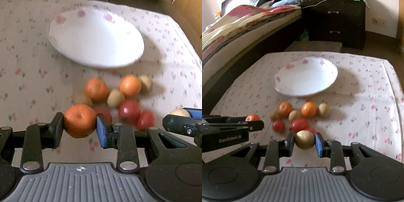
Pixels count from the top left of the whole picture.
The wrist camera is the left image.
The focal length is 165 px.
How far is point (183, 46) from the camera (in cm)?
37.4
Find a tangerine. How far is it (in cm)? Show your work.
Location: (80, 120)
Endpoints: (79, 104), (79, 138)
Size in pixels = 138 - 104 = 34 px
True size ≈ 3.1 cm
Depth = focal length * true size / size in pixels = 165 * 3.1 / 34 = 15.0 cm
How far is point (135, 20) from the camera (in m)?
0.415
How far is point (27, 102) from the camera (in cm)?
22.2
